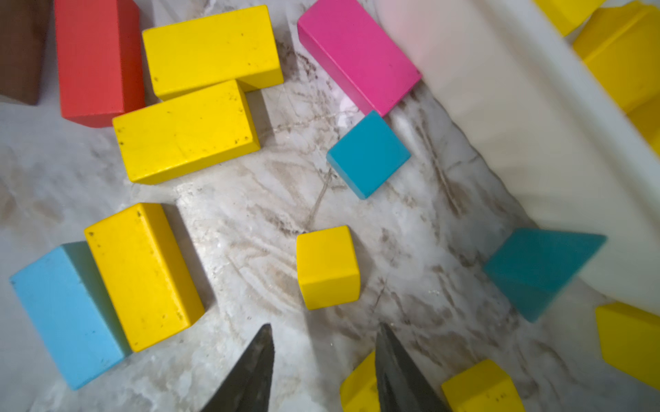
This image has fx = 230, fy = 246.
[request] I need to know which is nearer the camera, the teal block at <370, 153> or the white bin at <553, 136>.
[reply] The white bin sits closer.
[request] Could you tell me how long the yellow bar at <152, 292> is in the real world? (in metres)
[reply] Around 0.058 metres, longest side.
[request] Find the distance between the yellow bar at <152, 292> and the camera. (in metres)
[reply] Roughly 0.107 metres from the viewpoint.
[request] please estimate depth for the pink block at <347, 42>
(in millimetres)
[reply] Close to 112 millimetres.
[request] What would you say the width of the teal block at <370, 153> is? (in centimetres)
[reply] It's about 3.2 centimetres across.
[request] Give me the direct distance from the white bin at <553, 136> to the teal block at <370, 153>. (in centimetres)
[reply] It comes to 6.4 centimetres.
